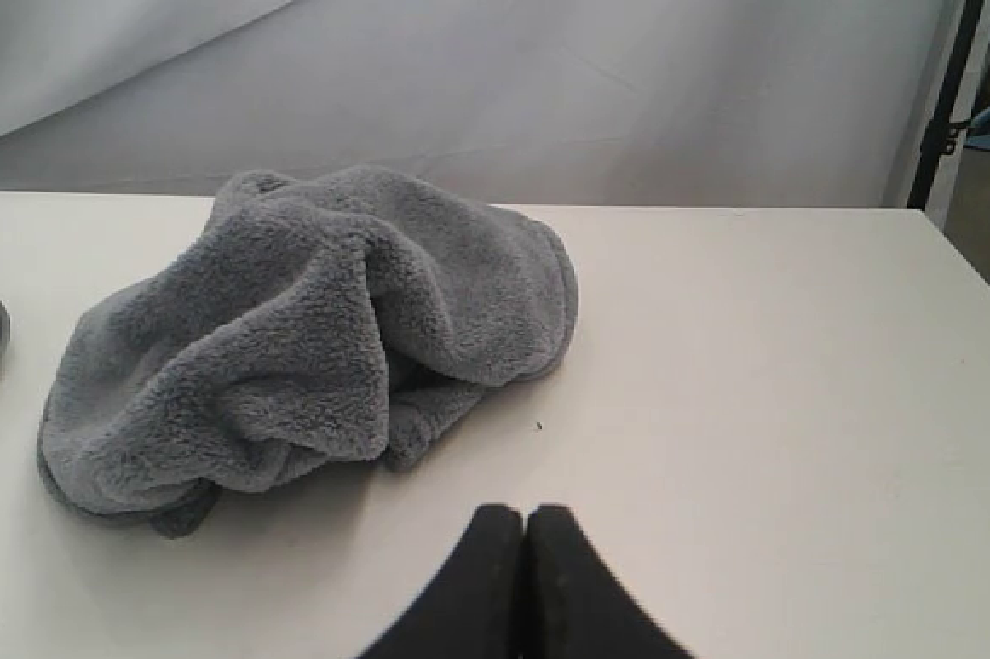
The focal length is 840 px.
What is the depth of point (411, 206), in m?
0.453
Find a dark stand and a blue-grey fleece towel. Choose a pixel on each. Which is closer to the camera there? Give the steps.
Dark stand: pixel (949, 103), depth ~ 108.8 cm
Blue-grey fleece towel: pixel (310, 334), depth ~ 32.4 cm
Comparison: 32.4 < 108.8
Answer: blue-grey fleece towel
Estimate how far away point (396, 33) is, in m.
1.102
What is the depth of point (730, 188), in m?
1.242
